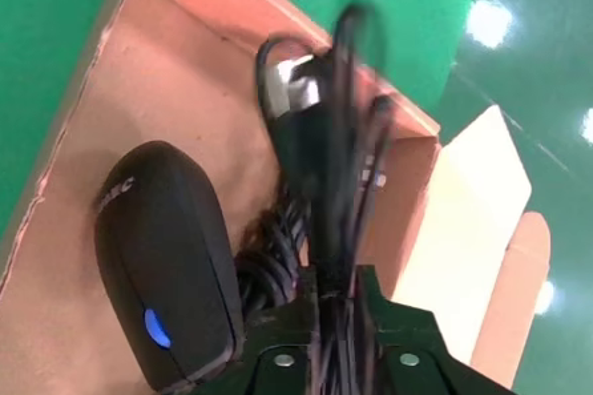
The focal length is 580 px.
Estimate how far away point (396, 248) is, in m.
0.326
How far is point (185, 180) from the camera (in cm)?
24.9
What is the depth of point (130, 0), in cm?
26.4
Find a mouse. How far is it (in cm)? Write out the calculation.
Position in the image: (169, 263)
Edges: (105, 287), (229, 239)
Size in pixels = sqrt((229 - 105)^2 + (287 - 239)^2) = 133 px
Physical size ≈ 5.8 cm
Distance = focal length * physical size / size in pixels = 580 * 5.8 / 133 = 25.3 cm
